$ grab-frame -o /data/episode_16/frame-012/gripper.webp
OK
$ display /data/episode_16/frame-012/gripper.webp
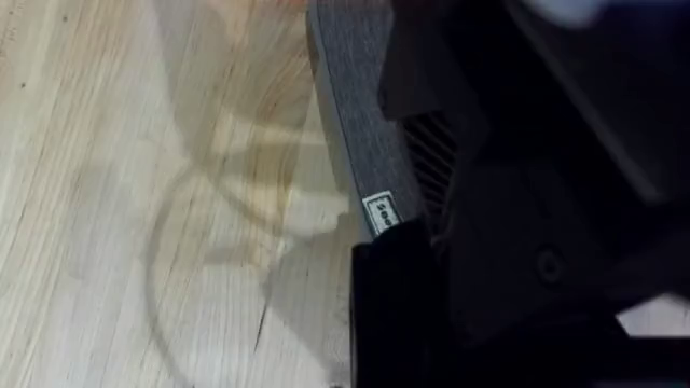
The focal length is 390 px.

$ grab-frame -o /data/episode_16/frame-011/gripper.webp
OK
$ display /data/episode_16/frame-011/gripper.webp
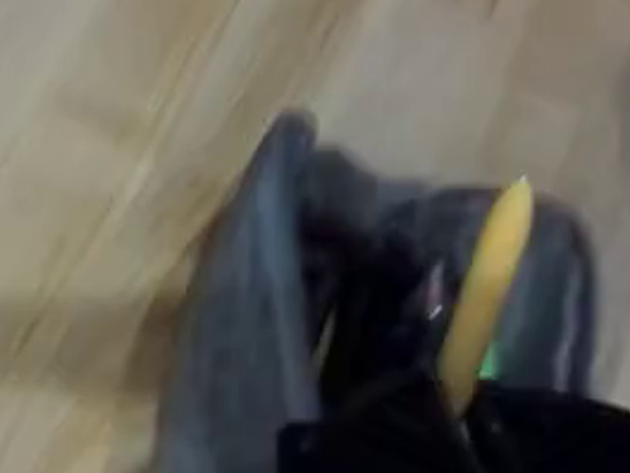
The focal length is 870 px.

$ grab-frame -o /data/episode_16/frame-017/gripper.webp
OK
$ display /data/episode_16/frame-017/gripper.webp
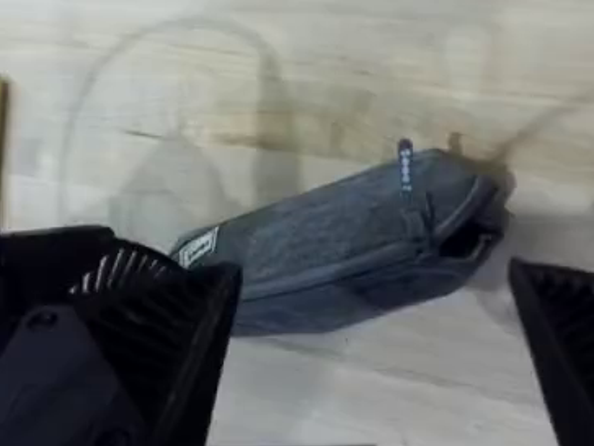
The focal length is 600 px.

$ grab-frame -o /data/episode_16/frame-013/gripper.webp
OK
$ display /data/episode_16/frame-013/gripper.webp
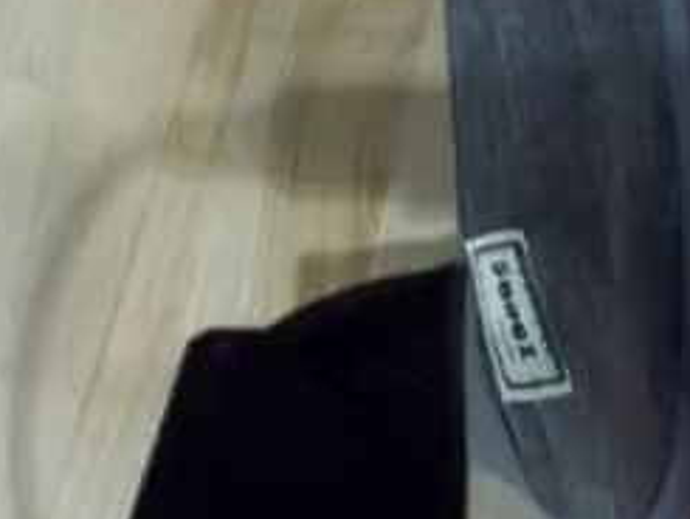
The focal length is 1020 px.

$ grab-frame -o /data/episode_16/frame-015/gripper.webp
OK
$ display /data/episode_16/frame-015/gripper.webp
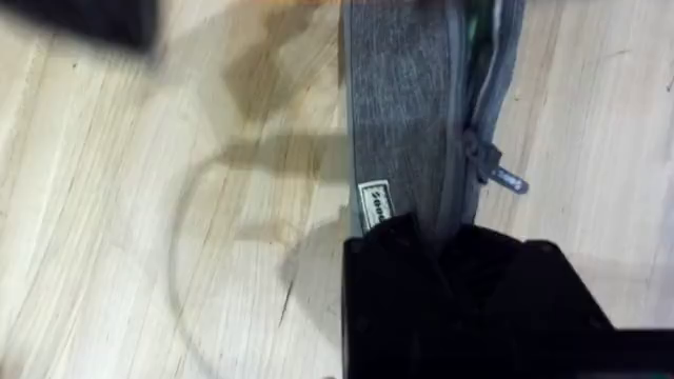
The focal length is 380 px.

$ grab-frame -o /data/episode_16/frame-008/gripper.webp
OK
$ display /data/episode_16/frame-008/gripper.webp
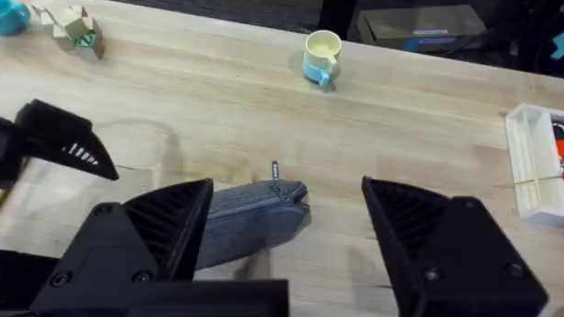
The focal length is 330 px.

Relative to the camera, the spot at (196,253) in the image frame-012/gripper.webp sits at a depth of 26.1 centimetres.
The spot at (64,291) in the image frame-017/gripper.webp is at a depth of 32.2 centimetres.
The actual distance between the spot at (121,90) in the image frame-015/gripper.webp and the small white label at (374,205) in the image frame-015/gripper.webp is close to 20.5 centimetres.
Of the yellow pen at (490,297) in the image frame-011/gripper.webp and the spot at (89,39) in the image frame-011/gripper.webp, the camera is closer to the yellow pen at (490,297) in the image frame-011/gripper.webp.
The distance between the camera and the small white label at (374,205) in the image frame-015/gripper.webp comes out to 21.3 centimetres.
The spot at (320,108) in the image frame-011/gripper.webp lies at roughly 33.1 centimetres from the camera.
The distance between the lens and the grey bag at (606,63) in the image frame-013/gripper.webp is 19.5 centimetres.
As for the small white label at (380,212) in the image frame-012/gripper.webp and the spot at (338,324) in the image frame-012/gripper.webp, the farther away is the spot at (338,324) in the image frame-012/gripper.webp.
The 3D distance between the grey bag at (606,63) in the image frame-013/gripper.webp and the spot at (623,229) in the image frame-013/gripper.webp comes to 3.3 centimetres.
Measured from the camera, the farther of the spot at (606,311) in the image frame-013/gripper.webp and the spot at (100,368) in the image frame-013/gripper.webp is the spot at (100,368) in the image frame-013/gripper.webp.
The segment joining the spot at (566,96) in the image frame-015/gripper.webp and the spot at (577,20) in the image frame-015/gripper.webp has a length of 5.5 centimetres.
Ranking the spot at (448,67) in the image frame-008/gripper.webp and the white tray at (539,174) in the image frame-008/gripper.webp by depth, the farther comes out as the spot at (448,67) in the image frame-008/gripper.webp.
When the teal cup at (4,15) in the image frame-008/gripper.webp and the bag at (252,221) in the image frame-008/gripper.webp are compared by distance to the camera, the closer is the bag.
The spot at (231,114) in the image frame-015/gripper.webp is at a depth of 27.3 centimetres.
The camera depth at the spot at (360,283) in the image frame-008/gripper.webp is 43.5 centimetres.
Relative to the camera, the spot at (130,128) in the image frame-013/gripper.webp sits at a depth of 28.2 centimetres.
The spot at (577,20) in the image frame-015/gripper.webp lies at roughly 26.7 centimetres from the camera.
